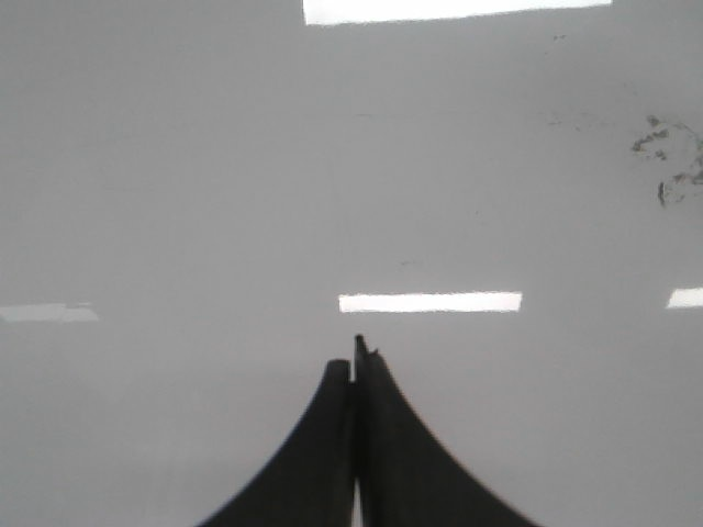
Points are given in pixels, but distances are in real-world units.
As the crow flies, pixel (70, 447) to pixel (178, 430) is 68 millimetres.
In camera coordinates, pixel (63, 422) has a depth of 337 millimetres.
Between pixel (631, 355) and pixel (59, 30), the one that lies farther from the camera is pixel (59, 30).
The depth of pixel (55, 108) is 369 millimetres.
